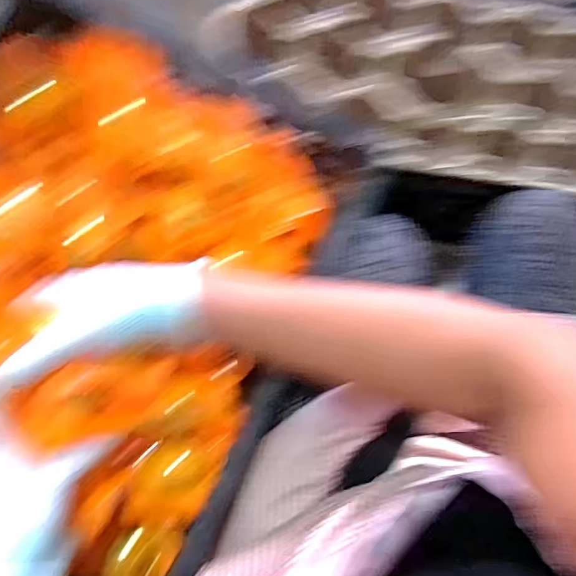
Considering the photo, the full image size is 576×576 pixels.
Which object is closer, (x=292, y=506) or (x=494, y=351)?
(x=494, y=351)

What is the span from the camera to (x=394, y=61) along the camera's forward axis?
20.84 inches

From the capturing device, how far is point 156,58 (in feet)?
1.355

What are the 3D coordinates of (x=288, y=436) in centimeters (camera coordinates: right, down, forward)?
(0.1, 11.7, 34.0)

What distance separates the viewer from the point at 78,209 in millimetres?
397

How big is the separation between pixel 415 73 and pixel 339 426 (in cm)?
42.9

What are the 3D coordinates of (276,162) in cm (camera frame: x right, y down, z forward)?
(-1.0, -11.4, 42.2)

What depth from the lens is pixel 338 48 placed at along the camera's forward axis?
20.47 inches

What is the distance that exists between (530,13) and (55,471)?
2.211 feet

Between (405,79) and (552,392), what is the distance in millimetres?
443

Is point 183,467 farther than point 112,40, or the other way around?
point 112,40

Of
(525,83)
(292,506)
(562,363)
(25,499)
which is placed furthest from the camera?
(525,83)

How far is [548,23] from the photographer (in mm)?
552

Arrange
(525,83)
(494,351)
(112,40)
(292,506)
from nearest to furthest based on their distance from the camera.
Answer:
(494,351), (292,506), (112,40), (525,83)

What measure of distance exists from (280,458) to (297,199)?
23.6 centimetres

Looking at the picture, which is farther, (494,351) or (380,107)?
(380,107)

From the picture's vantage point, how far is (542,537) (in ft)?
0.543

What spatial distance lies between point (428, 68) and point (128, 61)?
1.140ft

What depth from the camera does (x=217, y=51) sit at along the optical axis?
52.2 cm

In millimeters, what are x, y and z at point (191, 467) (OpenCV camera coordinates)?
(-77, 145, 353)

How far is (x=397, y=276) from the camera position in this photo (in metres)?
0.343

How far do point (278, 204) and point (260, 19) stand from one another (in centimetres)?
23.4

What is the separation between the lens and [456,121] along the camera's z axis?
1.777 ft
